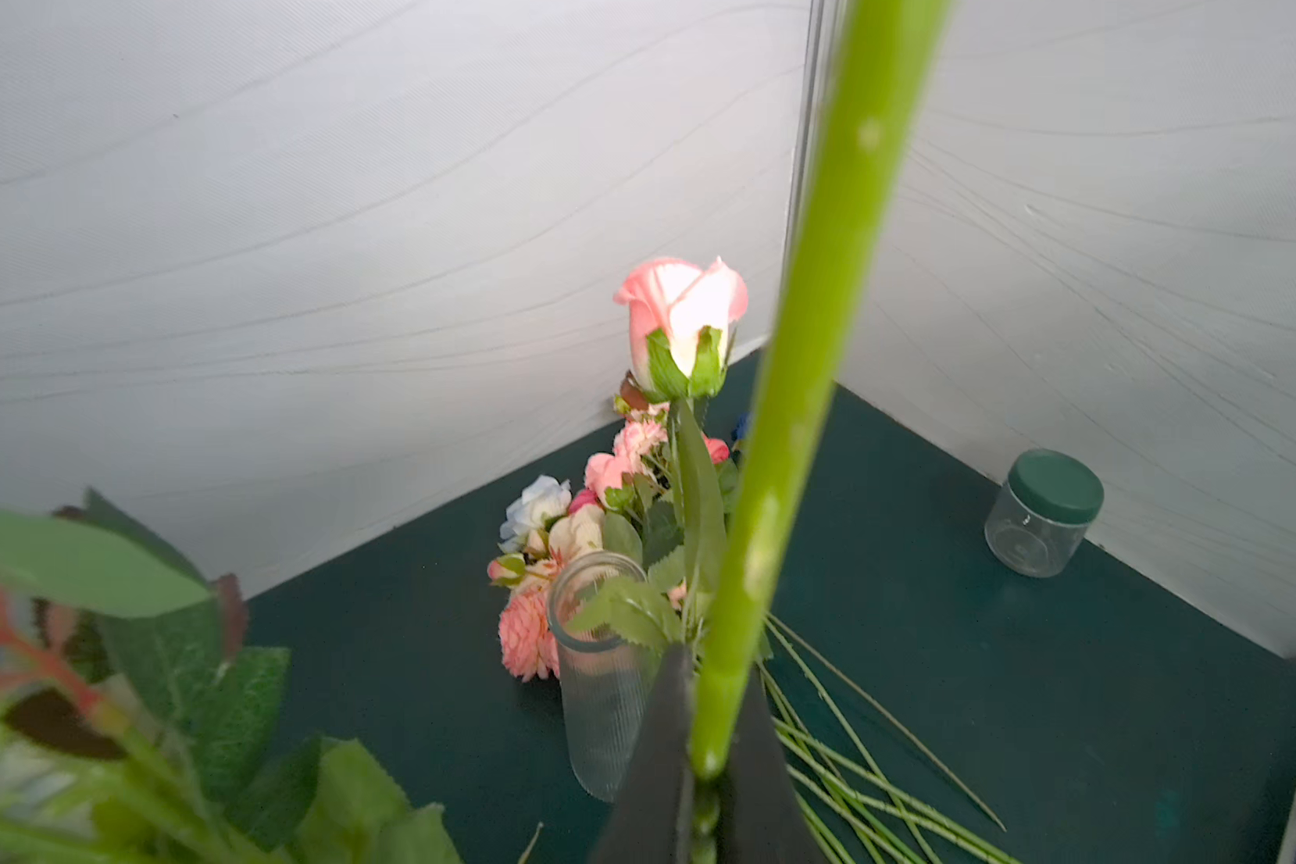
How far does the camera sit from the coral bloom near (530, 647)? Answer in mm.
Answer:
457
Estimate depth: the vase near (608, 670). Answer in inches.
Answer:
13
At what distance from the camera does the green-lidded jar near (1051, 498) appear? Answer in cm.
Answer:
52
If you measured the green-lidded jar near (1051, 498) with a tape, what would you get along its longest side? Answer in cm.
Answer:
13
